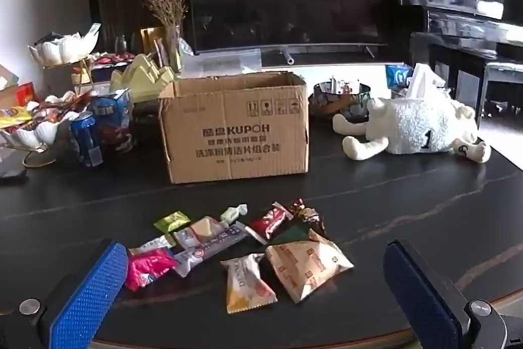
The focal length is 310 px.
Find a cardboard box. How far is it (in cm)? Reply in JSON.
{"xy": [234, 126], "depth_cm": 47.7}
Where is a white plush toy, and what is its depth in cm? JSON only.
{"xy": [428, 124], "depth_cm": 53.7}
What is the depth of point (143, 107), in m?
0.671
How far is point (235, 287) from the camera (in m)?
0.301
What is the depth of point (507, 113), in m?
1.925
